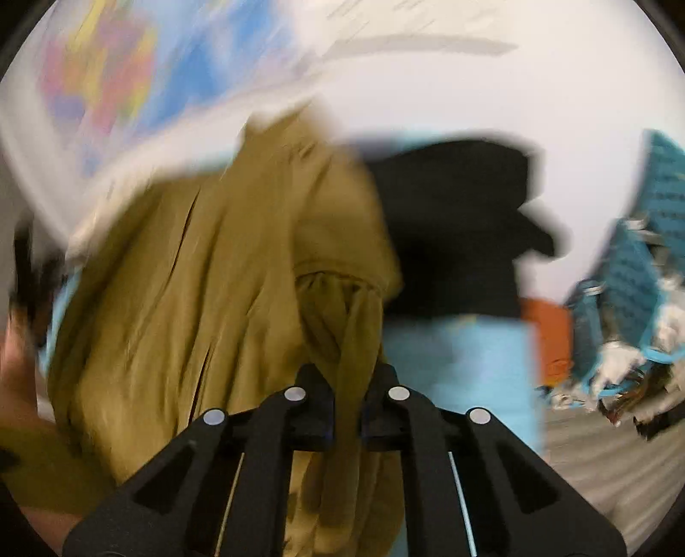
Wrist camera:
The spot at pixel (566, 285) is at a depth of 50.5 cm.
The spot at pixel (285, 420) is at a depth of 6.6 cm.
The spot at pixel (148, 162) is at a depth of 46.4 cm.
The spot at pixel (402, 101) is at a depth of 31.8 cm.
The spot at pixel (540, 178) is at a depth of 34.2 cm.
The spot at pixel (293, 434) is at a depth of 6.4 cm.
